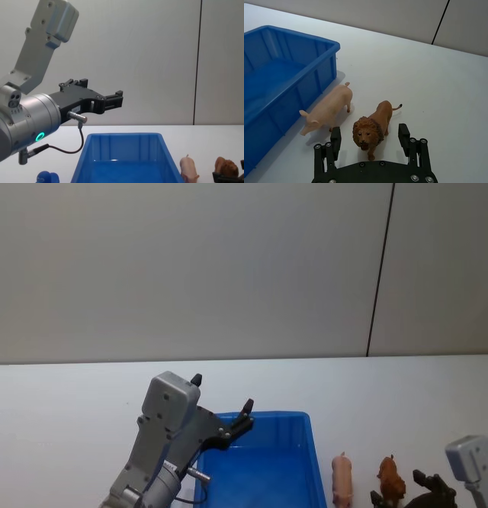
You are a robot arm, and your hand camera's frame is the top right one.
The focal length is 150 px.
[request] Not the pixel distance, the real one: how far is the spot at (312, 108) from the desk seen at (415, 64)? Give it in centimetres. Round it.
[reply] Straight line: 27 centimetres.
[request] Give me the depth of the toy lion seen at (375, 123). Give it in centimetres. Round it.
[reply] Somewhere near 17 centimetres.
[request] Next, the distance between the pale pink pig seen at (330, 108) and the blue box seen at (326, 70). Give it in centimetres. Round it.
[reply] About 9 centimetres apart.
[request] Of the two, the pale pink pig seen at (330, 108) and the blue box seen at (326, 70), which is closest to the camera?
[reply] The pale pink pig is closer to the camera.
